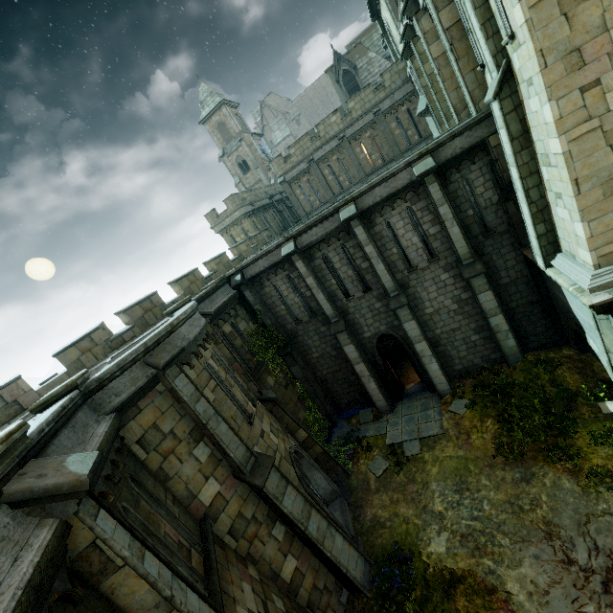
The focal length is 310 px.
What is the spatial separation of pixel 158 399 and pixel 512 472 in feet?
37.6

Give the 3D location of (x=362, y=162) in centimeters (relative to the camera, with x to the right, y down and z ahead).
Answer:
(482, -1240, 2636)

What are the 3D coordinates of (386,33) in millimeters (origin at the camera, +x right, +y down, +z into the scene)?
(6397, -21873, 24516)

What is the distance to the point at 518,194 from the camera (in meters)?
9.62

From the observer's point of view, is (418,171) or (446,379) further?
(446,379)

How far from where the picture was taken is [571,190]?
7.42m

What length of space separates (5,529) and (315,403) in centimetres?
1489

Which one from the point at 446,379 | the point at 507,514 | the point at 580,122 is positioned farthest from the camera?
the point at 446,379

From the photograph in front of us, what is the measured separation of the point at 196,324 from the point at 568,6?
39.1 ft

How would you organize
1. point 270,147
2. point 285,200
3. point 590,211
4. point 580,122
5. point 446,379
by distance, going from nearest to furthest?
point 580,122 → point 590,211 → point 446,379 → point 285,200 → point 270,147

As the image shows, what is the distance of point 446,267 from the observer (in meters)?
13.3

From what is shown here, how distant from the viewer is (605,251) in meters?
7.64

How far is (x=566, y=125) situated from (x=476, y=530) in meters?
11.4

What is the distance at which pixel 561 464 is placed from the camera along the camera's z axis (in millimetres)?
9438

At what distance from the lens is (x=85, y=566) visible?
12.5 ft

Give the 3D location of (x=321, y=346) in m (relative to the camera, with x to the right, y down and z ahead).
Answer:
(0.81, 2.17, 16.73)

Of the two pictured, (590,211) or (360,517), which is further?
(360,517)

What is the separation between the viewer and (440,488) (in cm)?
1143

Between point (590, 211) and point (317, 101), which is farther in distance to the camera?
point (317, 101)

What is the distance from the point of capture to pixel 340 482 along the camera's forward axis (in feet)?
45.7

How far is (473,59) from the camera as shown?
33.1ft

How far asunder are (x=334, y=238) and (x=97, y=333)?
38.5ft

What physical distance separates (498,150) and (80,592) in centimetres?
1495
